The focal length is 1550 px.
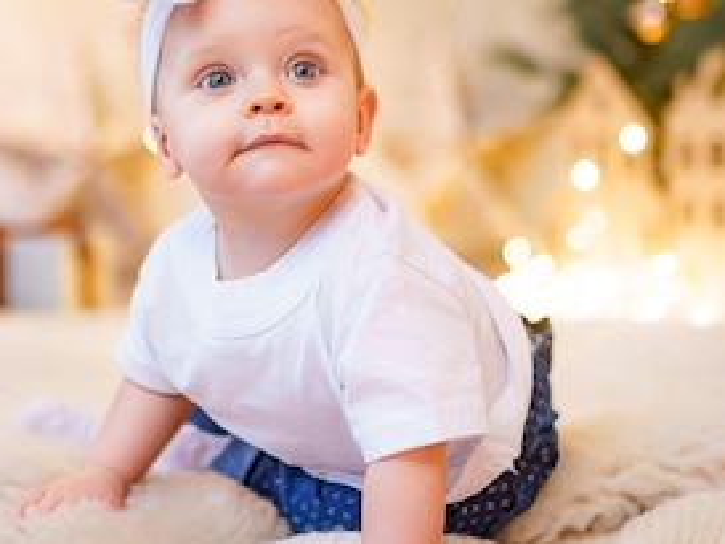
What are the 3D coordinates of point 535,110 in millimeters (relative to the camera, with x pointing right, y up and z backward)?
(370, 348, -3335)

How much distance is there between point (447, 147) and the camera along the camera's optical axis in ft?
10.6

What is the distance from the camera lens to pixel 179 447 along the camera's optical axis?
1.29m

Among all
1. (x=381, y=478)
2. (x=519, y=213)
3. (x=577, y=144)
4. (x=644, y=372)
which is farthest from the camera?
(x=519, y=213)

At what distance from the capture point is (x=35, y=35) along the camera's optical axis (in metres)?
3.18

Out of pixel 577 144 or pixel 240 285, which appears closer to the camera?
pixel 240 285

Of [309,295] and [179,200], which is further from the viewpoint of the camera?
[179,200]

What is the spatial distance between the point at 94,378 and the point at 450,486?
71 cm

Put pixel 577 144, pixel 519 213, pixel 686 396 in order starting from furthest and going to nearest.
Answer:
pixel 519 213 > pixel 577 144 > pixel 686 396

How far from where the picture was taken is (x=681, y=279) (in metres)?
2.69

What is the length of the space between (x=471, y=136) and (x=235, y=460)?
6.89 ft

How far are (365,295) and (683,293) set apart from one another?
1.74 meters

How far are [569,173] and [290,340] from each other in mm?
1799

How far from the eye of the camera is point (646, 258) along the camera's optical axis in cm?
274

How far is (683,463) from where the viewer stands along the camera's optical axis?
4.09ft

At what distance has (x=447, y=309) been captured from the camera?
1052 millimetres

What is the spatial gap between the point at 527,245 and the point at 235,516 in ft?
6.23

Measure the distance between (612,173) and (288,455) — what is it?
169cm

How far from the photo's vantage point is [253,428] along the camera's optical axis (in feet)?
3.77

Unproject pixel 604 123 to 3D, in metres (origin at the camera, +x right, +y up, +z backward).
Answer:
(0.43, 0.27, -2.78)

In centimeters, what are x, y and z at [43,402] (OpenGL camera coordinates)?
(-29, -12, -142)

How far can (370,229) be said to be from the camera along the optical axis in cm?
106

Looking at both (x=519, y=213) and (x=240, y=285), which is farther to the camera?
(x=519, y=213)
